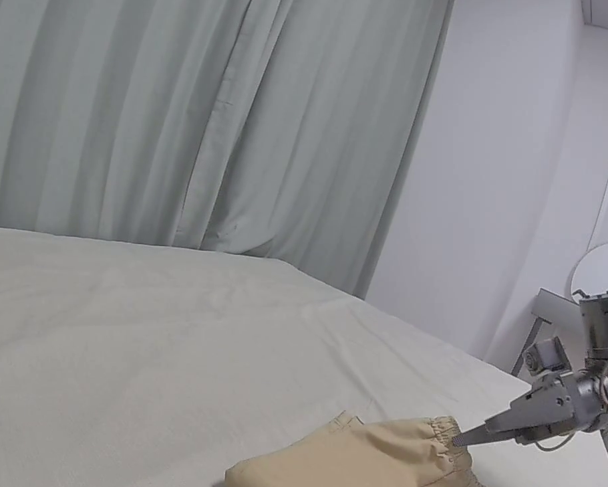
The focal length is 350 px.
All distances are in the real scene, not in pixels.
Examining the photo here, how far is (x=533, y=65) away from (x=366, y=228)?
1.478 meters

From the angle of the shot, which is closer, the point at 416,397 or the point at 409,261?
the point at 416,397

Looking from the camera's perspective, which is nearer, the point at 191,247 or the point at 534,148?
the point at 191,247

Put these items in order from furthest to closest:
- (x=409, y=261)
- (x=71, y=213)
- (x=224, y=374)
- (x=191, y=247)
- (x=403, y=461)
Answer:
(x=409, y=261) → (x=191, y=247) → (x=71, y=213) → (x=224, y=374) → (x=403, y=461)

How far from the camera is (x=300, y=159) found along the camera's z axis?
5.214 feet

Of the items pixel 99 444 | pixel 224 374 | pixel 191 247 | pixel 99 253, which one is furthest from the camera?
pixel 191 247

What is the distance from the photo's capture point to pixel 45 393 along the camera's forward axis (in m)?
0.259

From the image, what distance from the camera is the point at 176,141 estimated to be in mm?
1213

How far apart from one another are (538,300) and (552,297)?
9.5 centimetres

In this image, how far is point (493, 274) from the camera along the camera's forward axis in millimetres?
1926

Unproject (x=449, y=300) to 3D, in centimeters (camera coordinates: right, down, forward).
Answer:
(88.7, 31.1, 202.1)

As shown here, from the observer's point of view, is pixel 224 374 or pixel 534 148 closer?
pixel 224 374

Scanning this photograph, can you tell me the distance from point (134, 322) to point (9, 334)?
0.192 metres

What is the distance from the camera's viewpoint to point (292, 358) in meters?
0.556

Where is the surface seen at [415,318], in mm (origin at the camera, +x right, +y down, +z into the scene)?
(699, 445, 2094)

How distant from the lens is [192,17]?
42.74 inches

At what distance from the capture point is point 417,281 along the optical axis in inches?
83.79

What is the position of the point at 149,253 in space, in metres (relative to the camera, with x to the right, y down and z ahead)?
(-0.476, 0.018, 1.023)

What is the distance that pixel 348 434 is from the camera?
1.043 ft

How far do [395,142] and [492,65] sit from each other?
83.2cm

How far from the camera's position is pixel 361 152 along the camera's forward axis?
1911 mm

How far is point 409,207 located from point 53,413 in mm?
2188

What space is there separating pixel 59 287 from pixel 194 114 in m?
0.884
